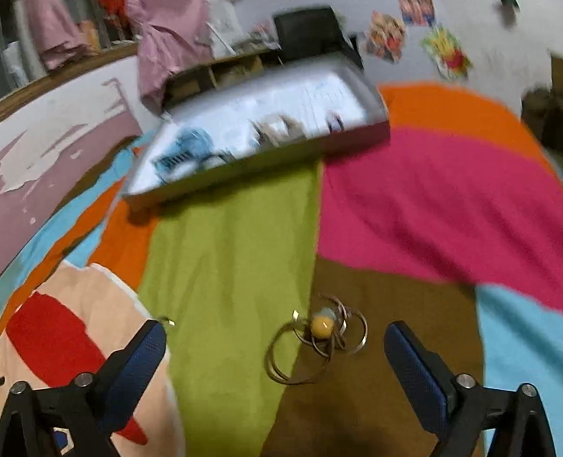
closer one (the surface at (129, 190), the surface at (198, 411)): surface at (198, 411)
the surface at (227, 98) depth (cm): 46
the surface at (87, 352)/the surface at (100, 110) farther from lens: surface at (100, 110)
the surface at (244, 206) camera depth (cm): 30
